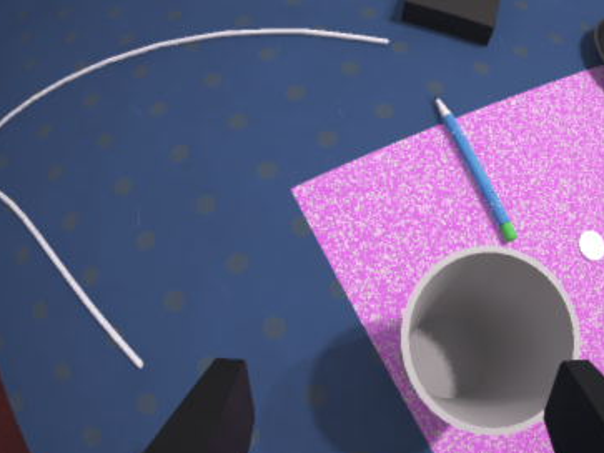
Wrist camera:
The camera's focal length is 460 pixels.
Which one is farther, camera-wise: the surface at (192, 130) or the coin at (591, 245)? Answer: The surface at (192, 130).
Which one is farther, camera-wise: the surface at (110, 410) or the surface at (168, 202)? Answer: The surface at (168, 202).
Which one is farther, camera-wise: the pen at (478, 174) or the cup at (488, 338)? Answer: The pen.
